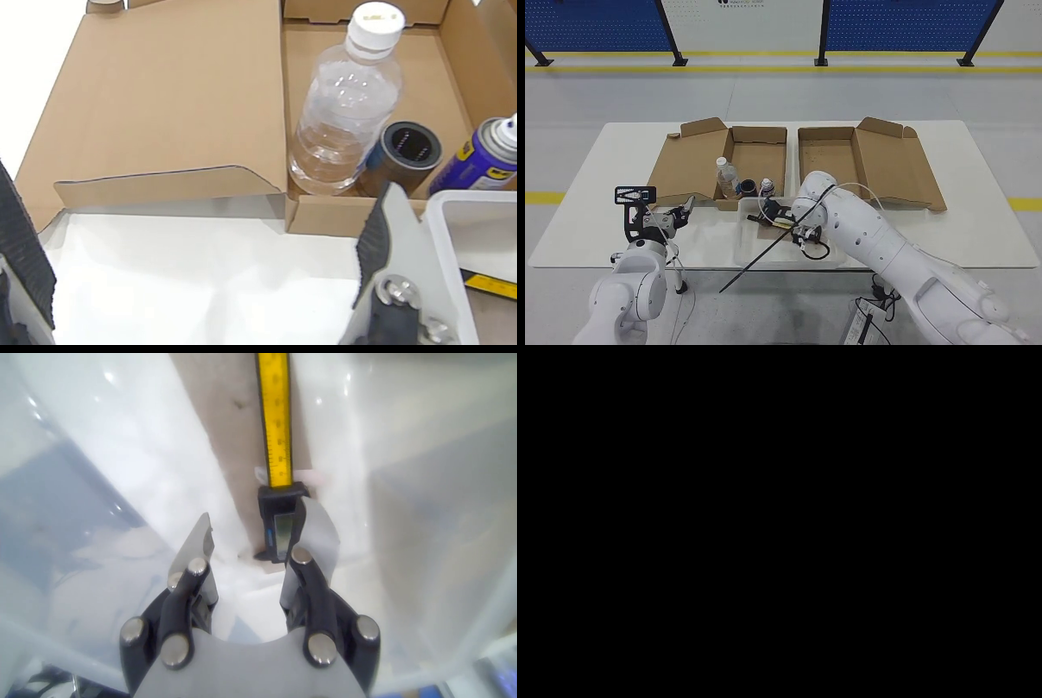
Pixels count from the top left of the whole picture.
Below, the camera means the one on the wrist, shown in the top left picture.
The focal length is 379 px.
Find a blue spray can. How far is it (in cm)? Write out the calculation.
Pixel: (489, 153)
Edges: (467, 141), (508, 183)
Size in the image = sqrt((508 - 467)**2 + (183 - 141)**2) = 59 px
Real size ~ 4.6 cm
Depth = focal length * real size / size in the image = 379 * 4.6 / 59 = 29.5 cm
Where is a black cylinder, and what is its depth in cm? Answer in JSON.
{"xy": [408, 148], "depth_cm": 32.3}
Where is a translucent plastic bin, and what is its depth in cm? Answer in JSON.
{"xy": [449, 255], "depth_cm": 23.5}
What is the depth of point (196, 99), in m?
0.380
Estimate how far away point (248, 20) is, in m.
0.422
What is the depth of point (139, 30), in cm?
47.8
